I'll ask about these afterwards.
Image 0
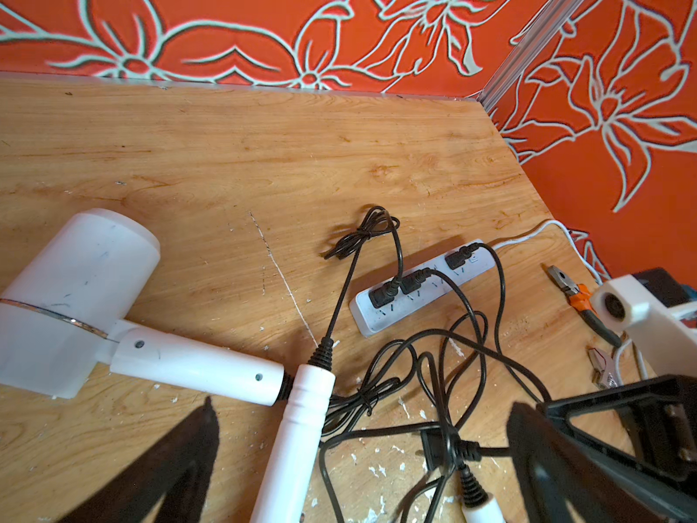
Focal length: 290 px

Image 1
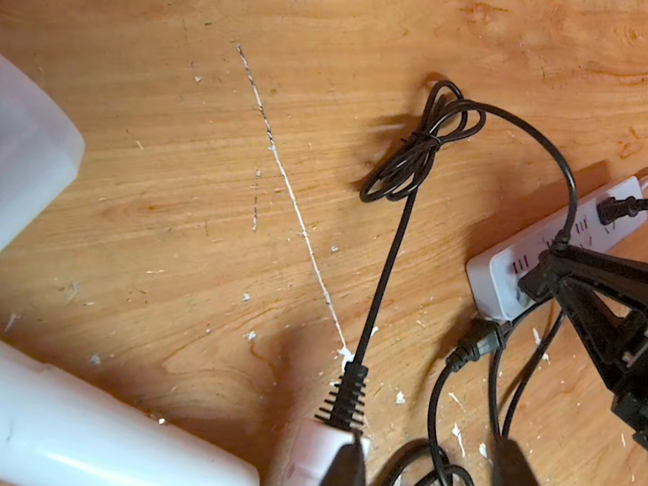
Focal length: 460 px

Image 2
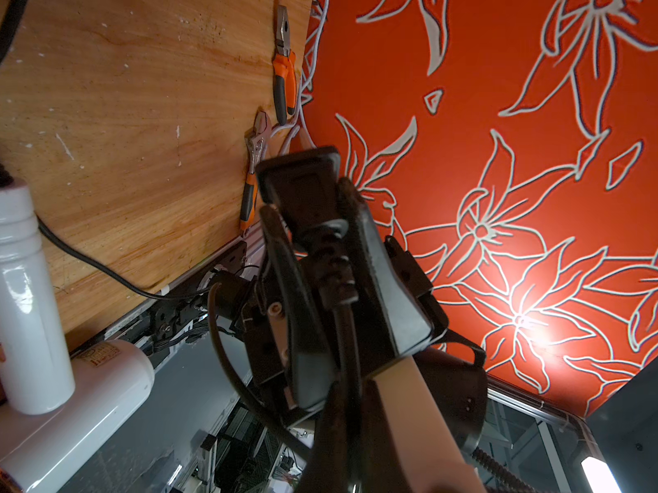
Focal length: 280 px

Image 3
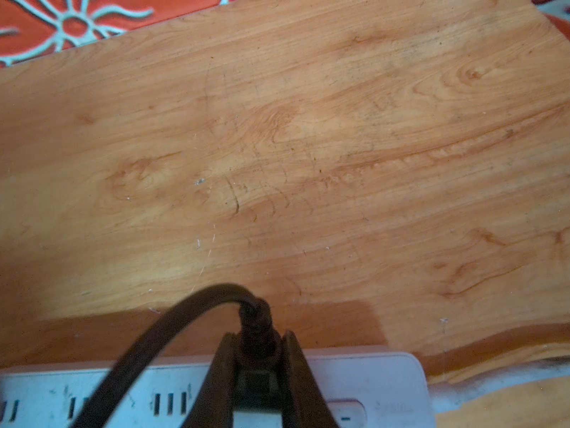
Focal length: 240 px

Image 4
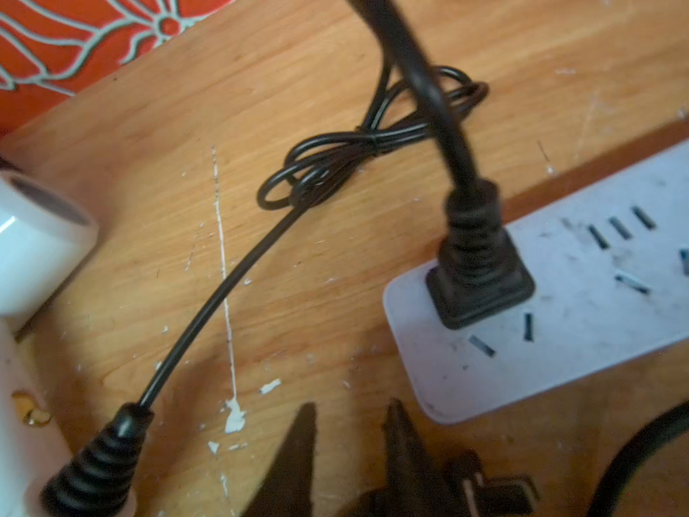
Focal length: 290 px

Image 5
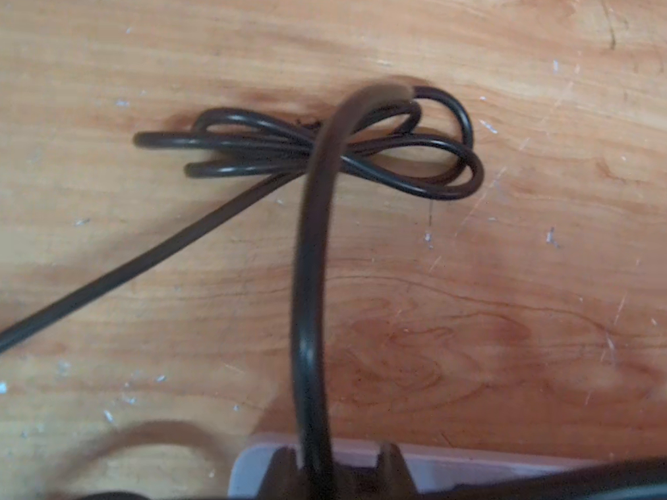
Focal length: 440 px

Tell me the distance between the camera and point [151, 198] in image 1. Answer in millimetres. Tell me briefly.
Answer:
238 millimetres, roughly.
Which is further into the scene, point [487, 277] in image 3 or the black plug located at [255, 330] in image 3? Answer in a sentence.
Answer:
I think point [487, 277] in image 3.
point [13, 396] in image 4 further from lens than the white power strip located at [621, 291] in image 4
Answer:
Yes
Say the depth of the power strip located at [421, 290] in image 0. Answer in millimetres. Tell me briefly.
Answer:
About 350 millimetres.
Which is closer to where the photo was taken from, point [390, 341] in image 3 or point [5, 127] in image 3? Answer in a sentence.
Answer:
I'd say point [390, 341] in image 3.
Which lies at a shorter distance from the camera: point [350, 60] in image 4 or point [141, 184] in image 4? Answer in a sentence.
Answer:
That's point [350, 60] in image 4.
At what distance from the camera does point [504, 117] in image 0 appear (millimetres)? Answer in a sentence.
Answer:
Point [504, 117] in image 0 sits about 687 millimetres away.
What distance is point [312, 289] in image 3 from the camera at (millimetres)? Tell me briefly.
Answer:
Approximately 152 millimetres.
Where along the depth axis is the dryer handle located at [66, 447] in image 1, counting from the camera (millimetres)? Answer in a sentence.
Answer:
The camera is 182 millimetres from the dryer handle located at [66, 447] in image 1.
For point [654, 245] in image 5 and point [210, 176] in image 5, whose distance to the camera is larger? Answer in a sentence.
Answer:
The farther one is point [654, 245] in image 5.
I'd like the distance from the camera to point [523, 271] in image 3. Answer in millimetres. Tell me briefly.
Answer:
Roughly 159 millimetres from the viewpoint.
